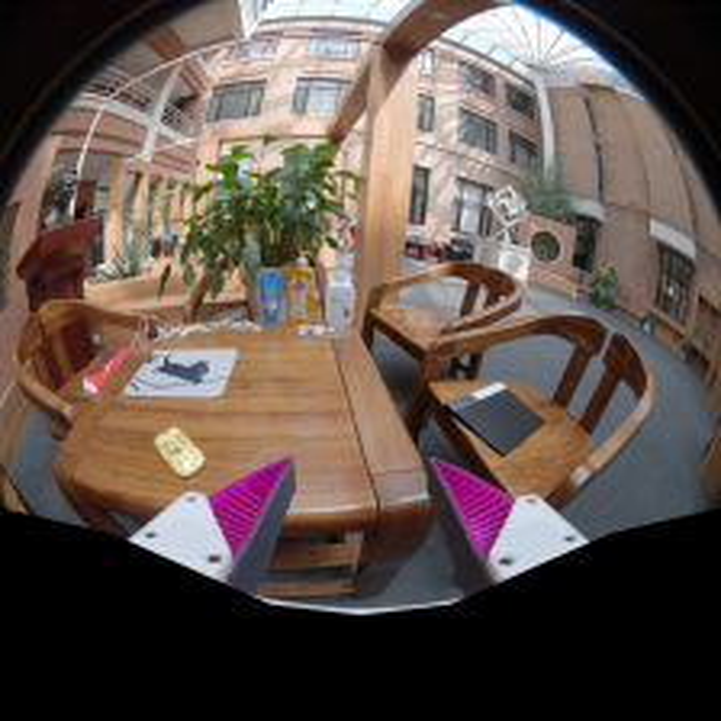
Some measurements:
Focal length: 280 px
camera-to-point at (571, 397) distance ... 0.85m
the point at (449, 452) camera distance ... 1.20m
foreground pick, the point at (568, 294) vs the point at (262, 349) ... The point at (262, 349)
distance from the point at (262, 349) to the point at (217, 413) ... 0.26m
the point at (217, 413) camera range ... 0.44m
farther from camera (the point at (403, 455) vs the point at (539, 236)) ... The point at (539, 236)
